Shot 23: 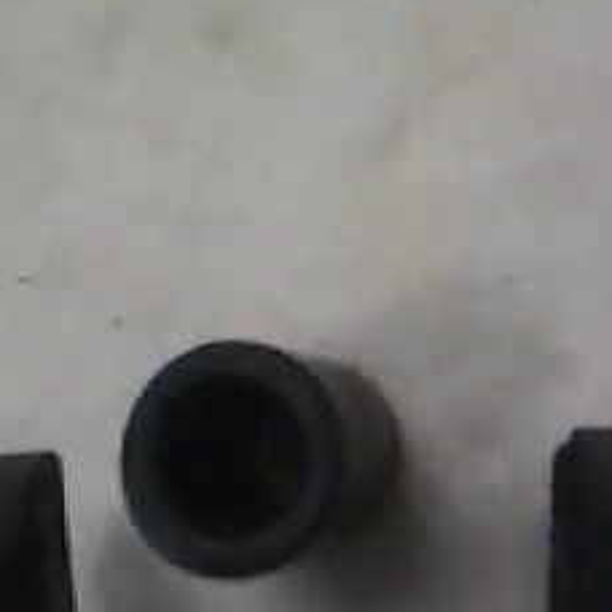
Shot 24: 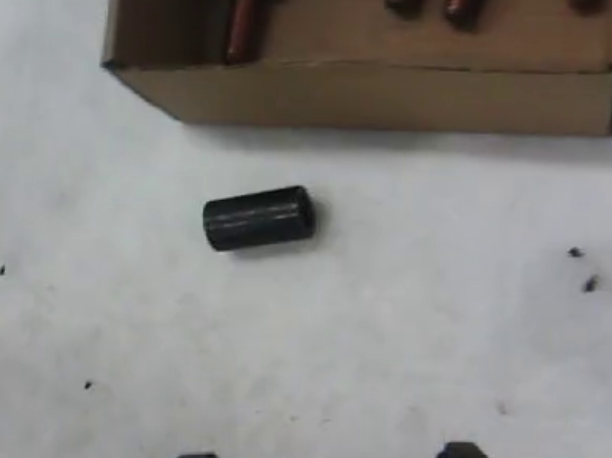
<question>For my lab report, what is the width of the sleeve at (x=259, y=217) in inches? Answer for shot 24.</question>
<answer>0.7 inches</answer>
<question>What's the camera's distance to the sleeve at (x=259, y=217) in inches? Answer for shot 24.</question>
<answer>9.9 inches</answer>
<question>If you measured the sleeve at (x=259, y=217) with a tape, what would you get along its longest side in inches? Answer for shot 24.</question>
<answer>1.4 inches</answer>
